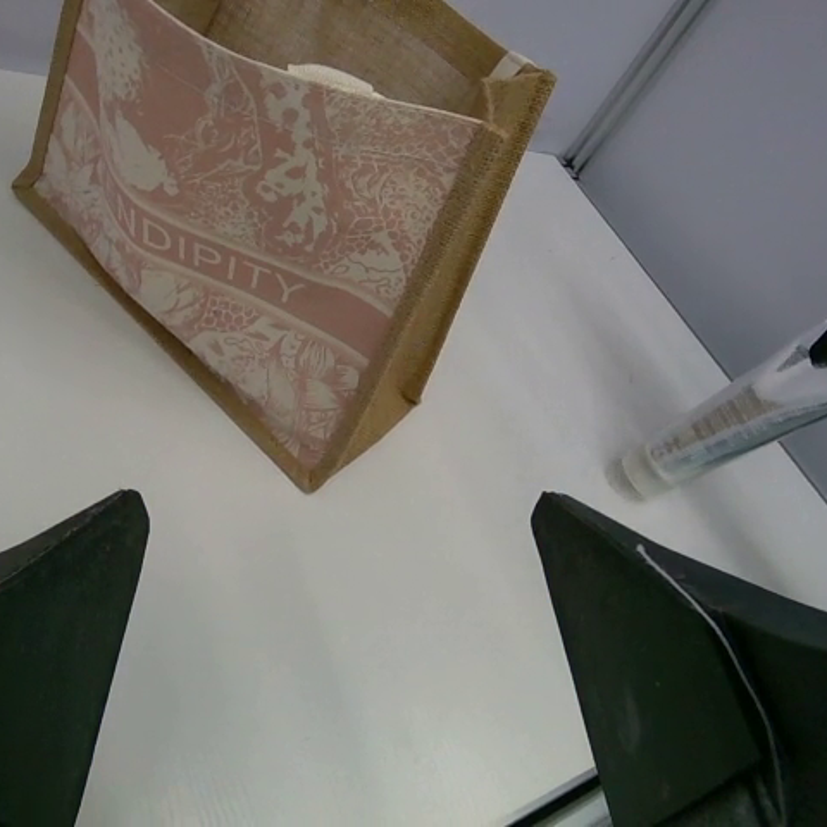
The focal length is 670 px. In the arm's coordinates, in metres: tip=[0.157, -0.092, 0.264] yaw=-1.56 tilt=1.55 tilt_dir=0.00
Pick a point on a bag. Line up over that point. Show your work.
Bag: pixel (290, 224)
Going straight down, the gripper lands at: (151, 757)
Offset right in the picture ≈ 0.004 m
Offset up in the picture ≈ 0.242 m
Picture right, in the arm's axes = (cos(yaw), sin(yaw)) = (cos(-1.56), sin(-1.56)) = (0.011, -1.000)
Picture up, in the arm's axes = (-sin(yaw), cos(yaw)) = (1.000, 0.011)
Move = offset right × picture right + offset up × picture up = 0.004 × (0.011, -1.000) + 0.242 × (1.000, 0.011) = (0.242, -0.001) m
New position = tip + move = (0.157, -0.092) + (0.242, -0.001) = (0.399, -0.093) m
Length of the move = √(0.242² + (-0.001)²) = 0.242 m
Lined up before moving (within 0.02 m)? 0.242 ≥ 0.02, so no
